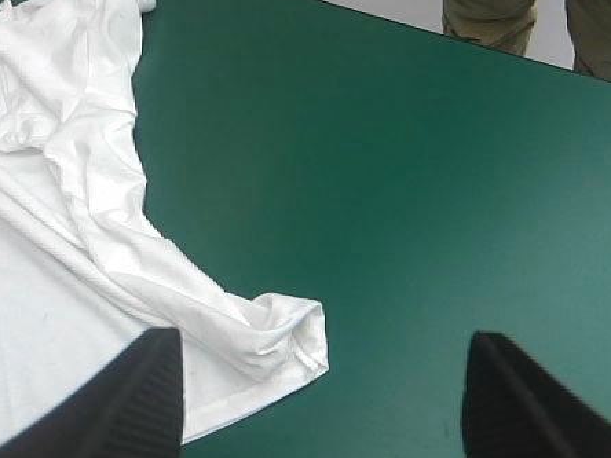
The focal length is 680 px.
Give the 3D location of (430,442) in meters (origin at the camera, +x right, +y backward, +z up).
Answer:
(0.087, -0.484, -0.149)

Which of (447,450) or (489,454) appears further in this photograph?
(447,450)

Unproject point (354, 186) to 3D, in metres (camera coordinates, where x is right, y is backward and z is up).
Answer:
(0.044, -0.606, 0.038)

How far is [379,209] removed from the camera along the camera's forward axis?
1.935 feet

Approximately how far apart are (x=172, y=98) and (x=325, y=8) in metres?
0.197

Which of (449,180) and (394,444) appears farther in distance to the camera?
(449,180)

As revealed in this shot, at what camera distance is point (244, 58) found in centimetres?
71.1

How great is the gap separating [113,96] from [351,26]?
258 mm

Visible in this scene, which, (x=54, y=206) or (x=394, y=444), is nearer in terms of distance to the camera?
(x=394, y=444)

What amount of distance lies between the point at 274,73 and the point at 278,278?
23.9 cm

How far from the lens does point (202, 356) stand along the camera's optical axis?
1.769 ft

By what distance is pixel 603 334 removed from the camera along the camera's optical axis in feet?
1.667

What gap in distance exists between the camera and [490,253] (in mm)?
555

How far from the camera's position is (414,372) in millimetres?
511

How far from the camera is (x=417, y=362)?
51.5 cm

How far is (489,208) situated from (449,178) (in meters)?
0.046

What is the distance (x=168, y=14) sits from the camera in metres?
0.764

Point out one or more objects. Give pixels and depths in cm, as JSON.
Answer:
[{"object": "T-shirt", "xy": [28, 259], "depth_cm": 60.5}]
